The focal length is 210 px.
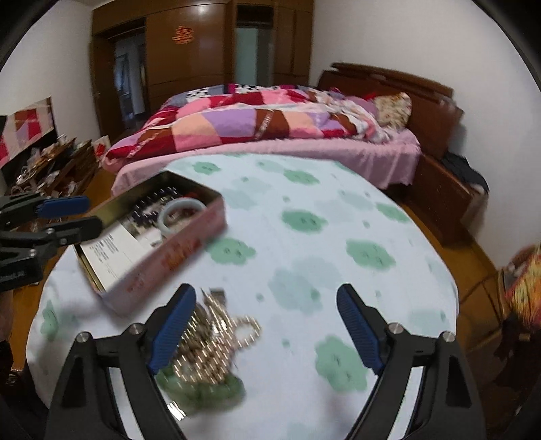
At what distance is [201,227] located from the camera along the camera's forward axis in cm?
24.4

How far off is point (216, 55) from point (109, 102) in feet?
6.396

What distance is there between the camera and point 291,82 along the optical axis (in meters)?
2.748

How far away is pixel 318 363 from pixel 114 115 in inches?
164.89

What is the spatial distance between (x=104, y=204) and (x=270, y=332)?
11.15 inches

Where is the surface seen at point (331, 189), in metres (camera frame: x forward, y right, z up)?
(0.352, 0.120, 0.074)

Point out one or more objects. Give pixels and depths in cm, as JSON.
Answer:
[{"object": "worktop", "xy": [304, 237], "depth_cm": 27.3}]

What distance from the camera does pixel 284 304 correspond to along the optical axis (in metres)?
0.203

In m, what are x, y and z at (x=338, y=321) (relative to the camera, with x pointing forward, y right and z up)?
(0.186, 0.075, -0.091)

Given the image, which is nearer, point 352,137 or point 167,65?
point 352,137

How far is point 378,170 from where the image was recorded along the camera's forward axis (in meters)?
1.112

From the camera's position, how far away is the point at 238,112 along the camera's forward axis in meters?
0.896

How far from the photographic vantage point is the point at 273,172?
0.391 metres

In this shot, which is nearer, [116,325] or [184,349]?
[184,349]

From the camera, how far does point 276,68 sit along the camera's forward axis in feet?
8.240

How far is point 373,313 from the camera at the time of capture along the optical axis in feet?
0.257

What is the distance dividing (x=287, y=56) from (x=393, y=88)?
6.744 ft

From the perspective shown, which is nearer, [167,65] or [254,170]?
[254,170]
